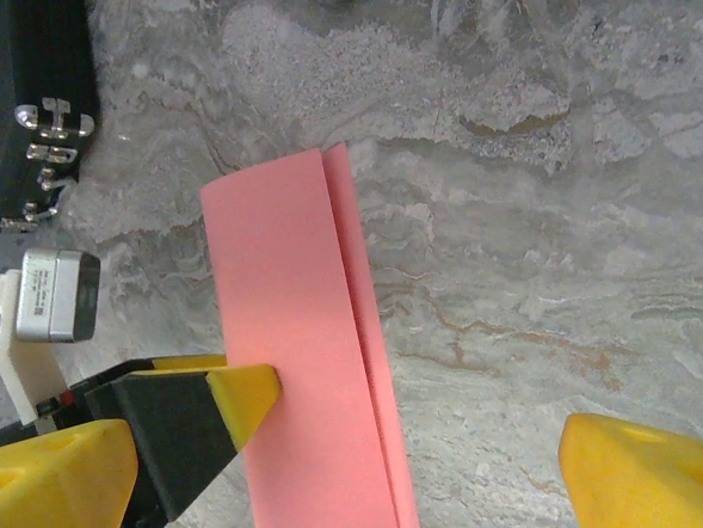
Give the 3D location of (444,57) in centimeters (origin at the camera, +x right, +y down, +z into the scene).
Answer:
(3.6, -8.0, 18.1)

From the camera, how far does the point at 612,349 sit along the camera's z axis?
5.67 inches

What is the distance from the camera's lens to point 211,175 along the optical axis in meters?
0.309

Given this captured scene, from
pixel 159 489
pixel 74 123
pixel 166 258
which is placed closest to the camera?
pixel 159 489

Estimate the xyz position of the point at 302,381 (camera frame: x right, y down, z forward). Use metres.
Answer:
(-0.023, 0.056, 0.220)

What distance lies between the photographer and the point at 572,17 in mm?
147

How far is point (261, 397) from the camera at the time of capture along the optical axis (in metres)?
0.210

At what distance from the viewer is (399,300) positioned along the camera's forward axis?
20.2 centimetres

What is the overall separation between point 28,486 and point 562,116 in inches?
6.44

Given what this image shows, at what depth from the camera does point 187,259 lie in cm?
34.0

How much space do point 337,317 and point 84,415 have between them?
0.118 metres

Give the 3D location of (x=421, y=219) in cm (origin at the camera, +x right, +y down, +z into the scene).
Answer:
(2.9, -1.8, 19.2)

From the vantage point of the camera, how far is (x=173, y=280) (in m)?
0.358

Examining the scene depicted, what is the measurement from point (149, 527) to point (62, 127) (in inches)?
15.31

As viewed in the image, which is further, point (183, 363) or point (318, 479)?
point (183, 363)

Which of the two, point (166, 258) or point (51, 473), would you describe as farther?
point (166, 258)

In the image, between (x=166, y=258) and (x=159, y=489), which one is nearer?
(x=159, y=489)

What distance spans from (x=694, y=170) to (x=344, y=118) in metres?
0.141

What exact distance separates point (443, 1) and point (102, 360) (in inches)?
18.93

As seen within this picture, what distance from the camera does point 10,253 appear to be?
686 mm

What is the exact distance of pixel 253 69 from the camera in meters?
0.270

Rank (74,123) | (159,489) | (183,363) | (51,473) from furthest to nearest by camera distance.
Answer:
(74,123) → (183,363) → (159,489) → (51,473)

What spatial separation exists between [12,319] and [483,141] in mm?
206
